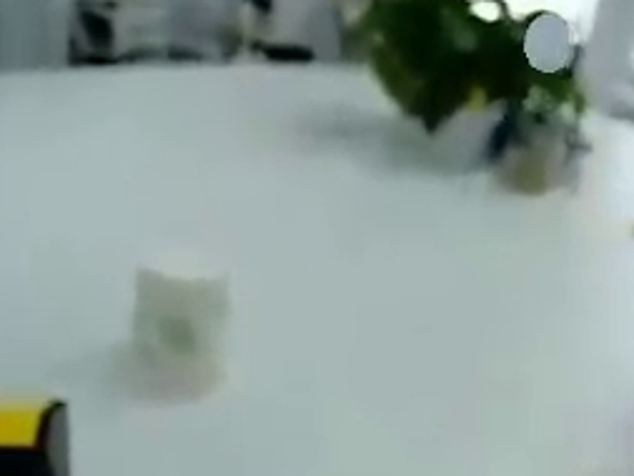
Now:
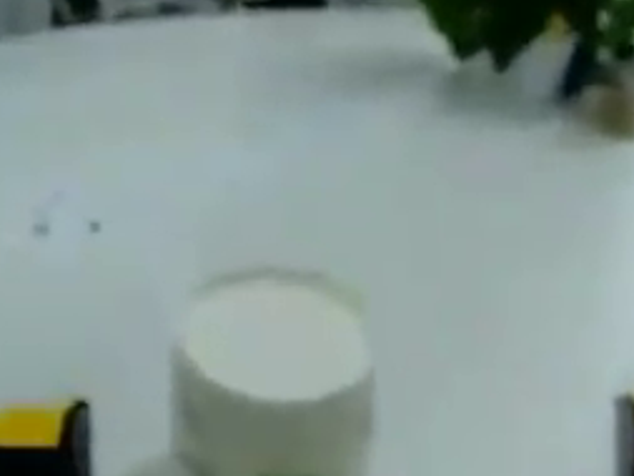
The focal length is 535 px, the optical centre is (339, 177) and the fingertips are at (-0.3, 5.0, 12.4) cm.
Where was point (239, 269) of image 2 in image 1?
[201, 295]
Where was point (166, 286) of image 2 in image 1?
[139, 308]
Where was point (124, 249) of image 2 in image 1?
[105, 272]
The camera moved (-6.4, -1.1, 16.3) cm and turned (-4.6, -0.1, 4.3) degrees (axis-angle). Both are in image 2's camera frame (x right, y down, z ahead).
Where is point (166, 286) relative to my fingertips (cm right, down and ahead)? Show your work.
In image 1: (139, 308)
Lens distortion: noticeable, but triangulation still works here
With the camera's turn undone = (139, 308) rotated by (4.6, 0.1, -4.3) degrees = (152, 277)
Shift in x = 152 - 166 = -14 px
Pixels from centre = 152 - 339 = -187 px
Depth = (focal length × move right - pixels from centre × move ahead) / shift = (535 × (-6.4) - (-187) × 16.3) / (-14) = (-3424 - (-3048.1)) / (-14) = -375.9 / (-14) = 26.8 cm
Right of the camera ≈ -9.1 cm
Down from the camera ≈ 5.8 cm
Offset = (right, down, depth) - fingertips = (-9.1, 5.8, 26.8) - (-0.3, 5.0, 12.4) = (-8.8, 0.8, 14.4) cm
Would closing now pinch that exact spot? no
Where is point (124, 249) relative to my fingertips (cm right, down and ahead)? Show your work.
In image 1: (105, 272)
Lens distortion: too large to triangulate
Depth by eye ≈ 28.5 cm
Right of the camera ≈ -12.2 cm
Down from the camera ≈ 4.1 cm
Offset = (right, down, depth) - fingertips = (-12.2, 4.1, 28.5) - (-0.3, 5.0, 12.4) = (-11.9, -0.9, 16.1) cm
Would closing now pinch that exact spot? no
